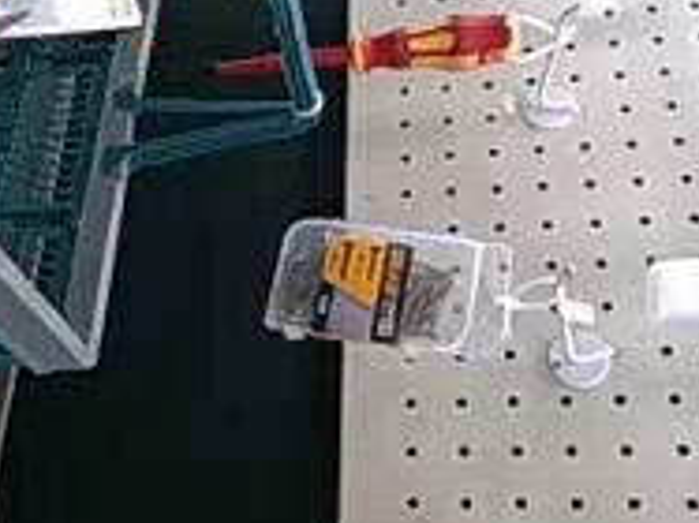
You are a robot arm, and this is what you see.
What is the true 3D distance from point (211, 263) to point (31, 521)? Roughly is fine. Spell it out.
two hundred twenty-six millimetres
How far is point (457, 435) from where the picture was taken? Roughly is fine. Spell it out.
four hundred sixty-seven millimetres
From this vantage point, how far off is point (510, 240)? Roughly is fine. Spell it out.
five hundred twenty-three millimetres
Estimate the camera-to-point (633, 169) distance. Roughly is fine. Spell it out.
five hundred thirty-nine millimetres
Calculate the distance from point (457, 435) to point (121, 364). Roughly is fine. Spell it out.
two hundred fifty-eight millimetres
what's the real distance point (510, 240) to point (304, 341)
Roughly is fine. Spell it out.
one hundred fifty-three millimetres
